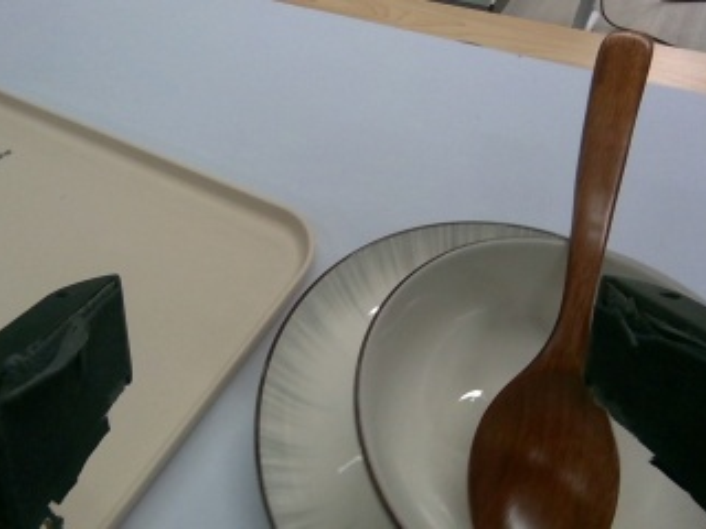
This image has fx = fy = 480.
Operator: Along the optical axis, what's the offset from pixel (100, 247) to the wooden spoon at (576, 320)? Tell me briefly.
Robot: -0.11 m, approximately.
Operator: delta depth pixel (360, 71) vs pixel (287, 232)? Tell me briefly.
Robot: Roughly 0.10 m farther from the camera.
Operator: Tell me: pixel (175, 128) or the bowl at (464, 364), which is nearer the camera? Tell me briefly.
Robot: Should be the bowl at (464, 364).
